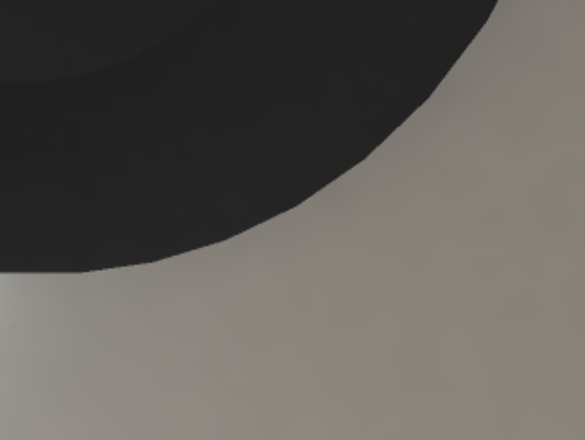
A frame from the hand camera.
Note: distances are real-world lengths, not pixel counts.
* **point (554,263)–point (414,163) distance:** 5.6 centimetres
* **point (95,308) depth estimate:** 27.4 centimetres
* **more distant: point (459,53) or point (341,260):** point (341,260)
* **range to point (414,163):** 25.0 centimetres
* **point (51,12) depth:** 21.6 centimetres
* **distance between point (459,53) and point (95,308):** 13.4 centimetres
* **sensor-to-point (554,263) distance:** 27.1 centimetres
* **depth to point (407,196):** 25.6 centimetres
